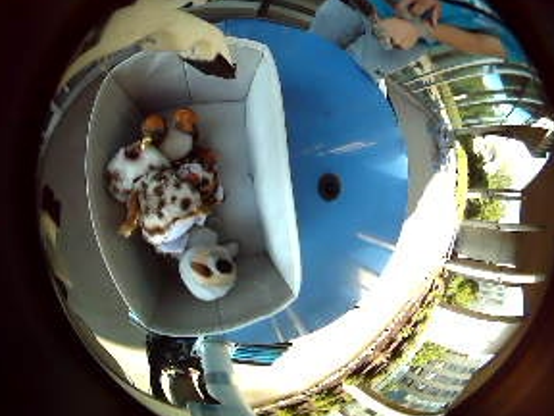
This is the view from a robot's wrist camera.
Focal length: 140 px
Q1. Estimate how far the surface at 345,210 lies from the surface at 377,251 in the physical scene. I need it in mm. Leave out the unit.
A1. 283

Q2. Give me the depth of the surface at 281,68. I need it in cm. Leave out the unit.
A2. 25.9

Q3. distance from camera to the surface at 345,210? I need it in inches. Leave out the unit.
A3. 15.2

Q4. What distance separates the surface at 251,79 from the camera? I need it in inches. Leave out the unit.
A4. 6.8

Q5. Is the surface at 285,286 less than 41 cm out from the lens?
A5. Yep.

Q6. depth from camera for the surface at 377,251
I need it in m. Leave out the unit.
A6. 0.486

